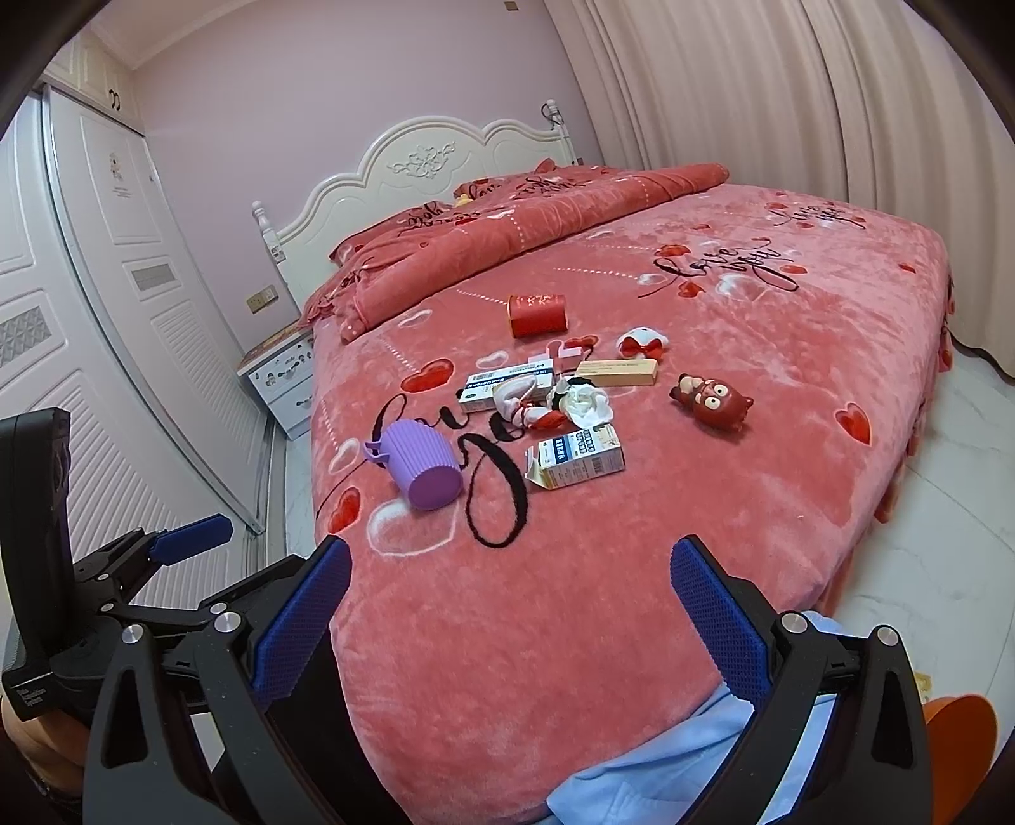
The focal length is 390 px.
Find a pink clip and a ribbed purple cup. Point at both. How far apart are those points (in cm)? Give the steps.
Pink clip: at (565, 356), depth ~ 46.0 cm
Ribbed purple cup: at (417, 456), depth ~ 34.0 cm
Offset across the image ~ 18.6 cm
Depth offset = 46.0 - 34.0 = 12.0 cm
Straight-line distance = sqrt(offset across the image**2 + depth offset**2) = sqrt(18.6**2 + 12.0**2) = 22.1 cm
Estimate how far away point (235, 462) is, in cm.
119.0
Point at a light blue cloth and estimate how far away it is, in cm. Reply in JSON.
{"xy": [696, 743], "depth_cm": 15.0}
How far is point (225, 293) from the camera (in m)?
1.582
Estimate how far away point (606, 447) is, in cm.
30.5
